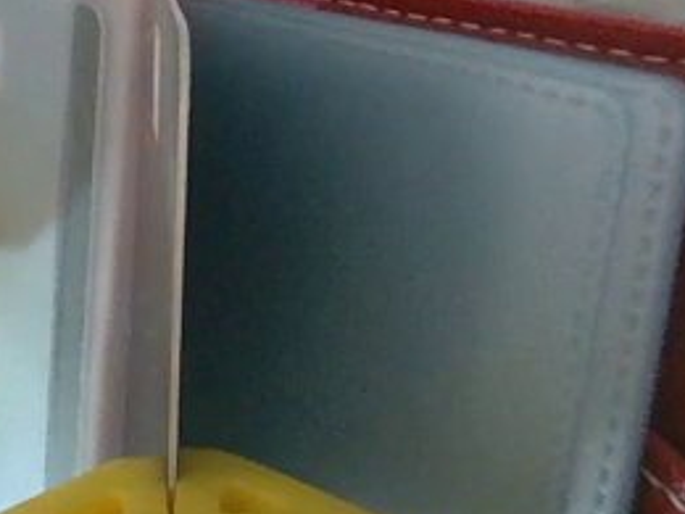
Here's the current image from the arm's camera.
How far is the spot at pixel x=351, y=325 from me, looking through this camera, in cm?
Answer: Somewhere near 11.3 cm.
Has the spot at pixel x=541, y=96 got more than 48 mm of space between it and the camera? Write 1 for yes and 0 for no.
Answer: 1
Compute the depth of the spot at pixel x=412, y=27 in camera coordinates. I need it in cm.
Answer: The camera is 10.5 cm from the spot at pixel x=412, y=27.
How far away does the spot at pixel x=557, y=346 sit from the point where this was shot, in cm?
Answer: Maybe 9.8 cm.
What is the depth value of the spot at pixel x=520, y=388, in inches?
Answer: 4.0 in from the camera.
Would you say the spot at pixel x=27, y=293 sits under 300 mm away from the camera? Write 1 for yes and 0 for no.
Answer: 1
